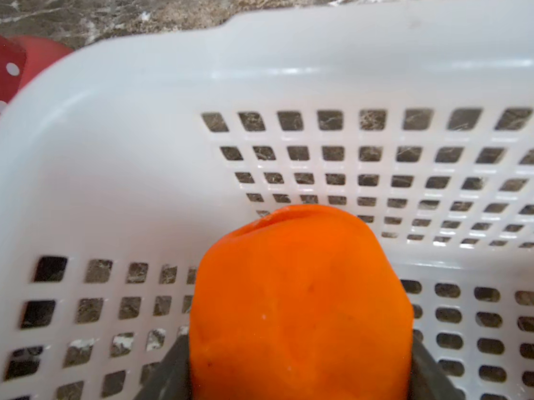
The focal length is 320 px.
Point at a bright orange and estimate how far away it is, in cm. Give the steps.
Location: (304, 311)
Opposite edges: (190, 331), (411, 331)
Span in pixels = 411 - 190 = 221 px
True span ≈ 5.5 cm
Depth = focal length * true span / span in pixels = 320 * 5.5 / 221 = 8.0 cm
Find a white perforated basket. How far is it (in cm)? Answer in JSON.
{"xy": [533, 136], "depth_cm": 7.3}
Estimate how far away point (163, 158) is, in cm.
9.5
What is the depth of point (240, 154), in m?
0.100
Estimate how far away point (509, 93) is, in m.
0.065
